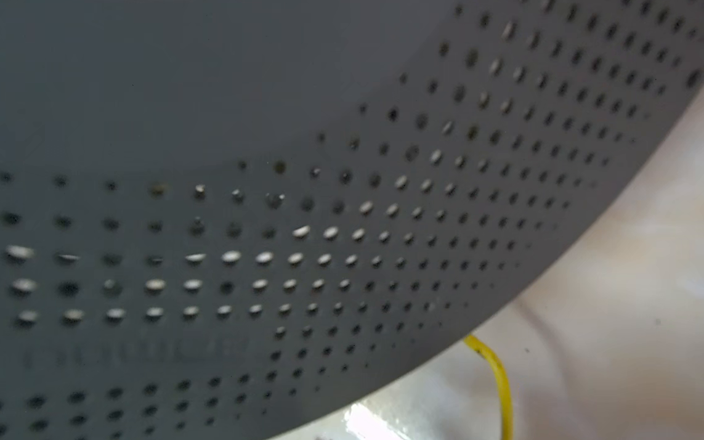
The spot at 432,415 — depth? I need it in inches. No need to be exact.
I'd say 5 inches.

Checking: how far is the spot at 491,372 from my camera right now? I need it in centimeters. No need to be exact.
Approximately 11 centimeters.

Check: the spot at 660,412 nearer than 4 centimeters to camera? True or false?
false

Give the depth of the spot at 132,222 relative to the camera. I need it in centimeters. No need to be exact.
Close to 5 centimeters.

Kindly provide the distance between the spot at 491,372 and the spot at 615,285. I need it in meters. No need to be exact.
About 0.04 meters, straight-line.

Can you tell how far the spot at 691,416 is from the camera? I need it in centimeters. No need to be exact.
That's 8 centimeters.

